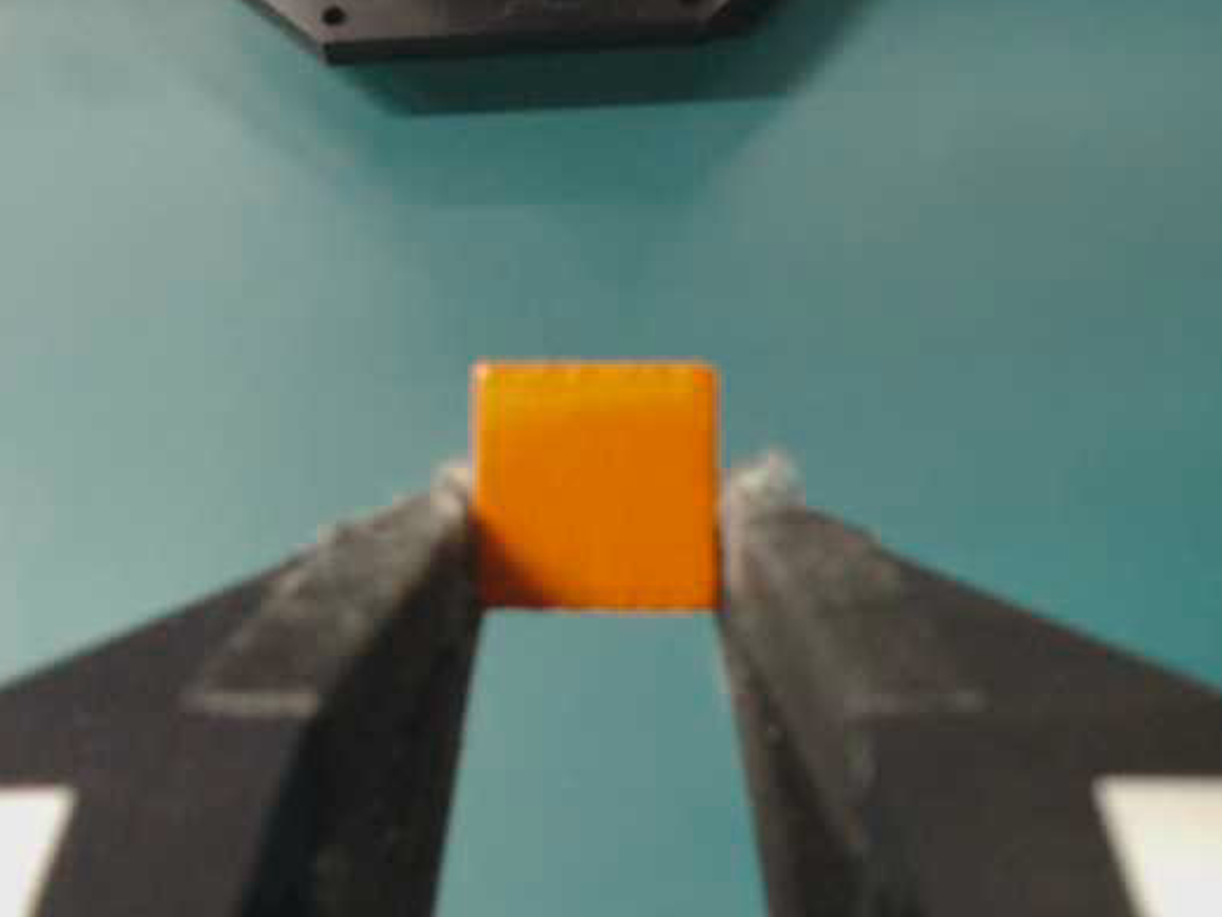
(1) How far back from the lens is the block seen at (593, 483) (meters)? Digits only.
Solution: 0.143
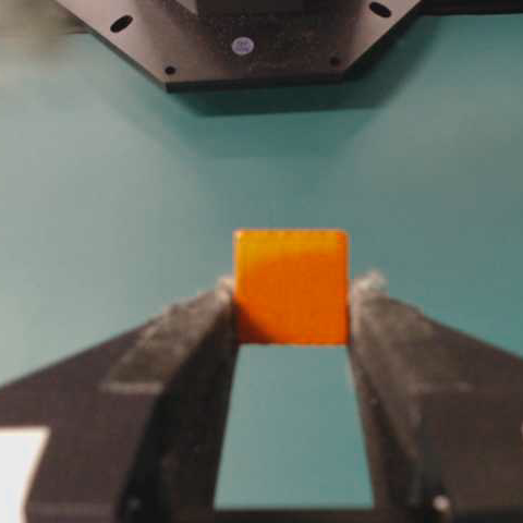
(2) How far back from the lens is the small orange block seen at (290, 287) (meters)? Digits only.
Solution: 0.144
